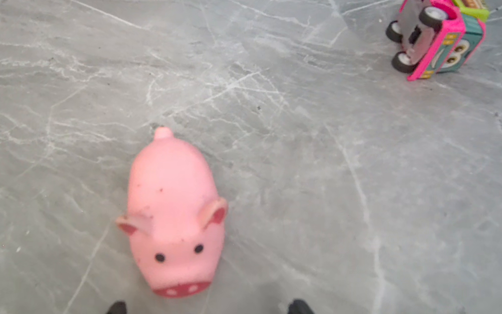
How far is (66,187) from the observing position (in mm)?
127

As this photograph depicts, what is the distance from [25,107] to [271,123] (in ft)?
0.376

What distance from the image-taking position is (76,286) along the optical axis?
0.359 ft

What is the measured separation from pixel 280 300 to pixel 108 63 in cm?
13.1

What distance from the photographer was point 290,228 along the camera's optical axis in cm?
12.7

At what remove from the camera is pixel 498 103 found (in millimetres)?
166

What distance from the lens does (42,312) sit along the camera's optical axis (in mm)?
105

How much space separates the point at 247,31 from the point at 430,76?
0.093 meters

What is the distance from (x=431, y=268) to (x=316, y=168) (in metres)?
0.048

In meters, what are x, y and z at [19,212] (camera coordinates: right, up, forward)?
(-0.089, -0.020, 0.120)

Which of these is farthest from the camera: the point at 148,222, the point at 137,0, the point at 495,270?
the point at 137,0

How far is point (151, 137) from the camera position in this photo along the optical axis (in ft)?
0.466

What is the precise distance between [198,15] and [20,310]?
0.512 feet

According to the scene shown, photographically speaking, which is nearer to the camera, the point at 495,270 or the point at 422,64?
the point at 495,270

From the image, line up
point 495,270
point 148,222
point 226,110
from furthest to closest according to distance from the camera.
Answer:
point 226,110, point 495,270, point 148,222

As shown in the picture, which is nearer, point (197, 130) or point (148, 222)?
point (148, 222)

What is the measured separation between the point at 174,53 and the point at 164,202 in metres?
0.096

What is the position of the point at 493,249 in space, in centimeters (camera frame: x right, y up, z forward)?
(8.2, -2.9, 13.0)

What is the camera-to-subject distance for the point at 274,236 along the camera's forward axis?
12.5 centimetres

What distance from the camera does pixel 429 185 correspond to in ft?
0.463

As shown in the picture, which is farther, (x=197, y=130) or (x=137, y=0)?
(x=137, y=0)

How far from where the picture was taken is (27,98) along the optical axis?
0.148 meters

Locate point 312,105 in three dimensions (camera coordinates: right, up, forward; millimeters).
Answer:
(27, 23, 158)
